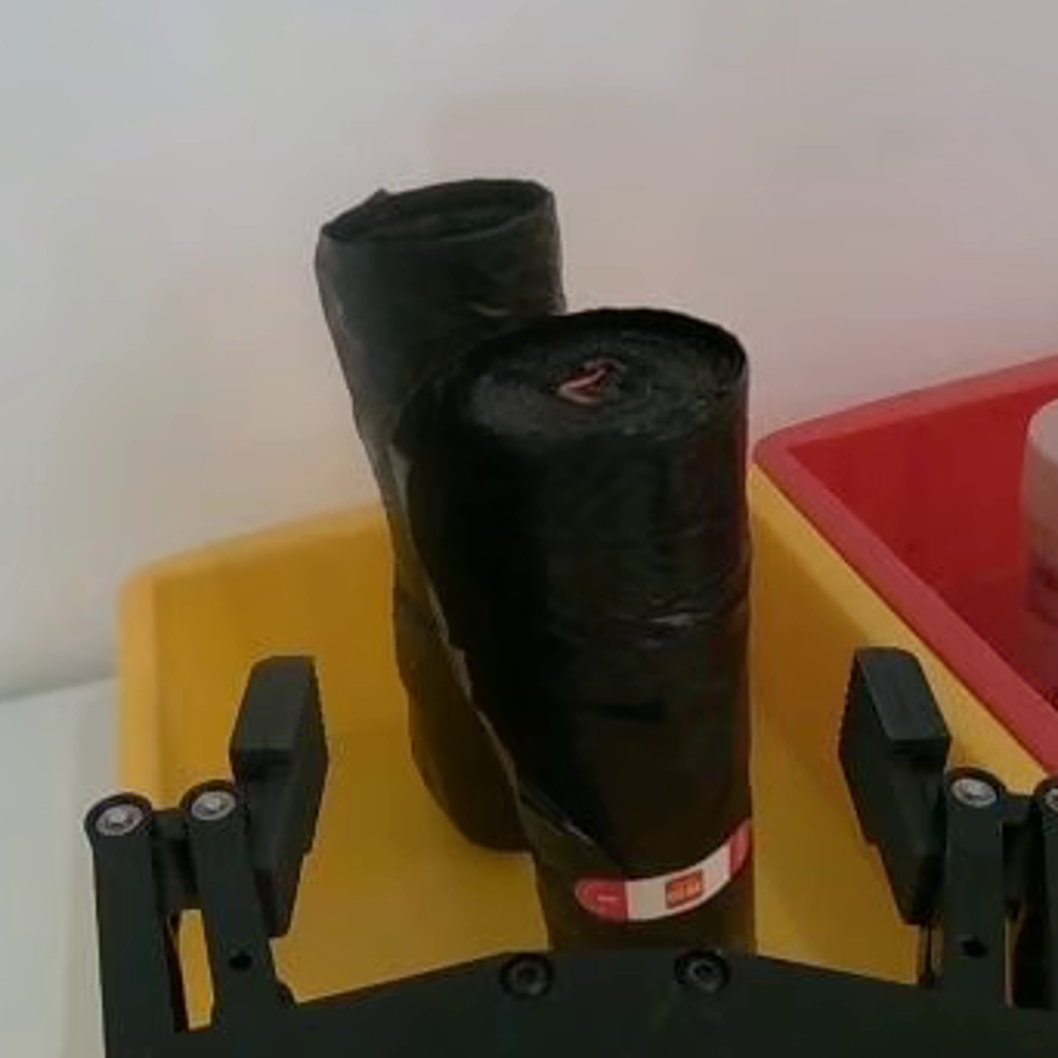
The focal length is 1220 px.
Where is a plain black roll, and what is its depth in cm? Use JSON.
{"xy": [570, 465], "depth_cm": 17.1}
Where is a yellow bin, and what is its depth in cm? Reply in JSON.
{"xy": [400, 898], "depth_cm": 33.4}
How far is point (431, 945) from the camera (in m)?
0.319
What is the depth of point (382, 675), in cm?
38.5
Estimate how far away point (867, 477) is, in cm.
38.8
